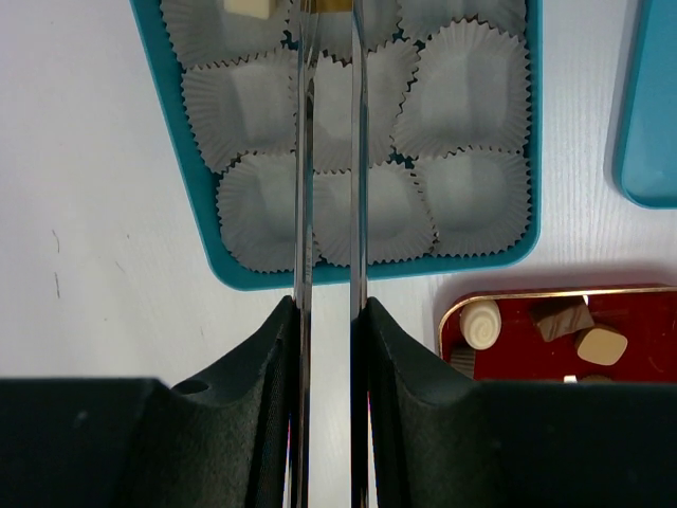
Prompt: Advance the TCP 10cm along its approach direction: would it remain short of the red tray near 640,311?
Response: no

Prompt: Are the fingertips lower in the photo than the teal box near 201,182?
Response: Yes.

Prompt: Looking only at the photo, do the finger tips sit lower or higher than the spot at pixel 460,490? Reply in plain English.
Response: The finger tips are higher in the photo.

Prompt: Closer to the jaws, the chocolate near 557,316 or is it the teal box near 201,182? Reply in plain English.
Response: Pretty sure it's the teal box.

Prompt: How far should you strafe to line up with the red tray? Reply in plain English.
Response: About 20.2cm to the right, I think.

